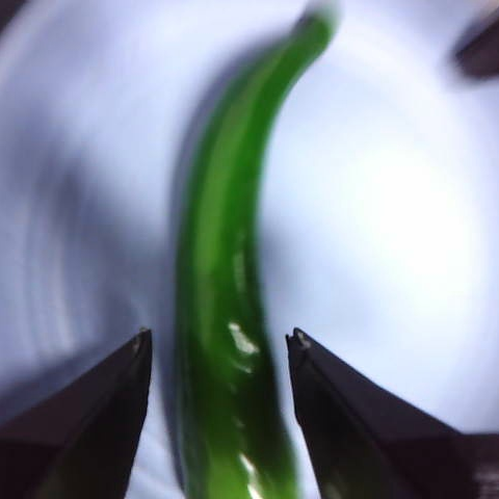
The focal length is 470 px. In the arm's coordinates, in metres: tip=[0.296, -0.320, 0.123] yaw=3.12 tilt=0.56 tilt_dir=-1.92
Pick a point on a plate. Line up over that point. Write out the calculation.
Plate: at (404, 205)
Spot straight below the gripper: (210, 343)
Error right in the picture ~ 0.084 m
Error up in the picture ~ 0.054 m
Picture right, in the arm's axes = (cos(yaw), sin(yaw)) = (cos(3.12), sin(3.12)) = (-1.000, 0.022)
Picture up, in the arm's axes = (-sin(yaw), cos(yaw)) = (-0.022, -1.000)
Move = error right * picture right + error up * picture up = 0.084 * (-1.000, 0.022) + 0.054 * (-0.022, -1.000) = (-0.085, -0.052) m
Goal = tip + move = (0.296, -0.320) + (-0.085, -0.052) = (0.211, -0.372) m
Length of the move = sqrt((-0.085)**2 + (-0.052)**2) = 0.100 m
Lined up before moving (within 0.02 m)? 0.100 >= 0.02, so no
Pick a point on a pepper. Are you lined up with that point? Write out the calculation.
Pepper: at (233, 442)
Spot straight below the gripper: (210, 343)
Error right in the picture ~ 0.008 m
Error up in the picture ~ -0.031 m
Picture right, in the arm's axes = (cos(yaw), sin(yaw)) = (cos(3.12), sin(3.12)) = (-1.000, 0.022)
Picture up, in the arm's axes = (-sin(yaw), cos(yaw)) = (-0.022, -1.000)
Move = error right * picture right + error up * picture up = 0.008 * (-1.000, 0.022) + (-0.031) * (-0.022, -1.000) = (-0.007, 0.031) m
Goal = tip + move = (0.296, -0.320) + (-0.007, 0.031) = (0.289, -0.289) m
Length of the move = sqrt((-0.007)**2 + 0.031**2) = 0.032 m
Lined up (within 0.02 m)? 0.032 >= 0.02, so no
